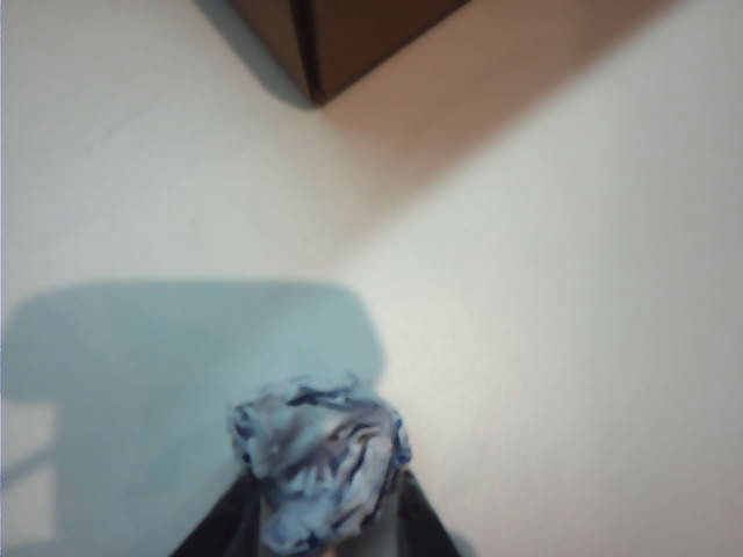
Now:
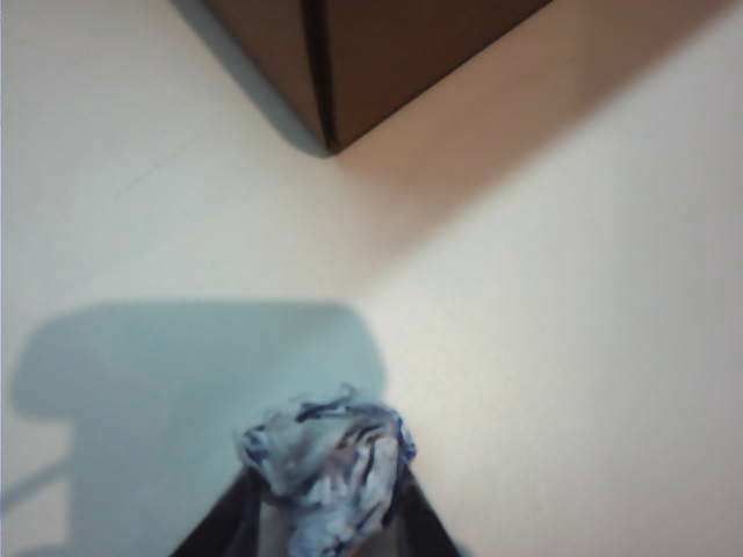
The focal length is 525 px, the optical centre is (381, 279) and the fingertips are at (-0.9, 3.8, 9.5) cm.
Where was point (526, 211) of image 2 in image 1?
[519, 175]
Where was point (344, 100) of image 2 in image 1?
[328, 41]
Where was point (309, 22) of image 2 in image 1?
out of view
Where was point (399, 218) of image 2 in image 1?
[388, 179]
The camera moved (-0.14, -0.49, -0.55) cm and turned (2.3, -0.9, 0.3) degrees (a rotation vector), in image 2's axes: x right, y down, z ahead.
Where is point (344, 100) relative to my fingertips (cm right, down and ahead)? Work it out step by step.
Match in image 1: (328, 41)
Lens distortion: small
Corrected for the turn = (328, 41) rotated by (-2.3, 0.9, -0.3) degrees = (336, 67)
Shift in y = 67 - 100 = -33 px
Pixels from centre = 67 - 279 = -212 px
Depth = (focal length * move down - pixels from centre * move ahead) / shift = (525 * (-0.49) - (-212) * (-0.55)) / (-33) = (-257.25 - 116.6) / (-33) = -373.85 / (-33) = 11.3 cm
Right of the camera = (x - centre x) * depth / focal length = (344 - 381) * 11.3 / 525 = -0.8 cm
Down from the camera = (y - centre y) * depth / focal length = (100 - 279) * 11.3 / 525 = -3.9 cm
Offset = (right, down, depth) - fingertips = (-0.8, -3.9, 11.3) - (-0.9, 3.8, 9.5) = (0.1, -7.7, 1.8) cm
Would closing now pinch that exact spot? no
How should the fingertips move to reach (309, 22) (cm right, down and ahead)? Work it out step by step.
Match in image 1: out of view, so can't triangulate
Depth by eye ≈ 8.8 cm
Right of the camera = (x - centre x) * depth / focal length = (309 - 381) * 8.8 / 525 = -1.2 cm
Down from the camera = (y - centre y) * depth / focal length = (22 - 279) * 8.8 / 525 = -4.3 cm
Offset = (right, down, depth) - fingertips = (-1.2, -4.3, 8.8) - (-0.9, 3.8, 9.5) = (-0.3, -8.1, -0.7) cm
Would closing now pinch that exact spot? no
